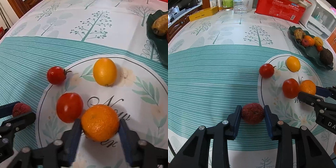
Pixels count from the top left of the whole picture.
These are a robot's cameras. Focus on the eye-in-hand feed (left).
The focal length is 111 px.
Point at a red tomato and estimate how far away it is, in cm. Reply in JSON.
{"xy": [70, 107], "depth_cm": 12.0}
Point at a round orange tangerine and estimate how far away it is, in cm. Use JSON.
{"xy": [100, 122], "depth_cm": 10.1}
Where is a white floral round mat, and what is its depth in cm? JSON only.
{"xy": [159, 112], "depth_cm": 12.8}
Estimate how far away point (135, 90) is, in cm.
14.3
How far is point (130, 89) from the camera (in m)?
0.145
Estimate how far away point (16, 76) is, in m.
0.186
